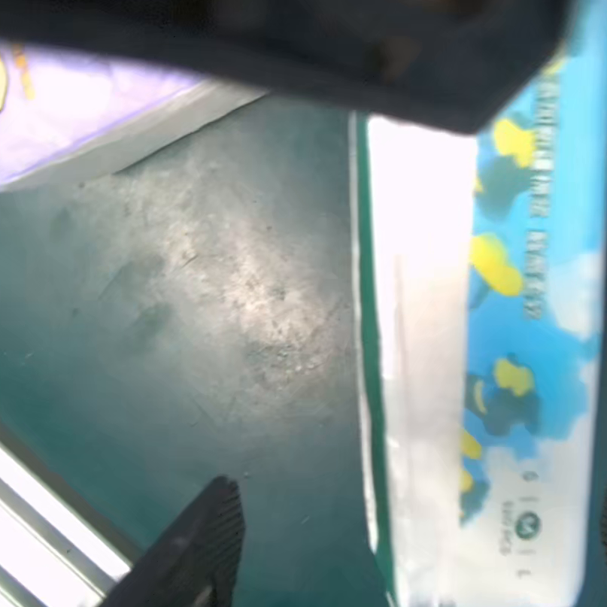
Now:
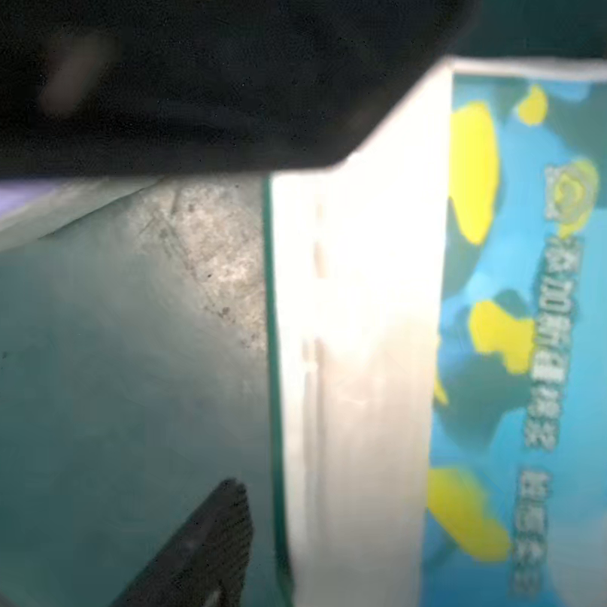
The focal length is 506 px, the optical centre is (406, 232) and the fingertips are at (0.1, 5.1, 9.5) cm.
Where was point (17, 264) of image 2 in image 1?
[92, 197]
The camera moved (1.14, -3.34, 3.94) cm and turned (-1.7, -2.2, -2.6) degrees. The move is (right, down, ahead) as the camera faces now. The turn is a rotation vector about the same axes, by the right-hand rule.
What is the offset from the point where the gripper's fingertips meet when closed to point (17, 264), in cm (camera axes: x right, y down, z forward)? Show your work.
Same point in image 1: (92, 197)
Lens distortion: small
Corrected for the turn = (92, 197) rotated by (1.7, 2.2, 2.6) degrees = (120, 169)
Disparity in x = 120 - 17 = 103 px
Pixels from centre = 120 - 406 = -286 px
Depth = (focal length × move right - pixels from centre × move ahead) / disparity = (506 × 1.14 - (-286) × 3.94) / 103 = (576.84 - (-1126.84)) / 103 = 1703.68 / 103 = 16.5 cm
Right of the camera = (x - centre x) × depth / focal length = (17 - 406) × 16.5 / 506 = -12.7 cm
Down from the camera = (y - centre y) × depth / focal length = (264 - 232) × 16.5 / 506 = 1.0 cm
Offset = (right, down, depth) - fingertips = (-12.7, 1.0, 16.5) - (0.1, 5.1, 9.5) = (-12.8, -4.1, 7.0) cm
Is that point where the fingertips would close? no
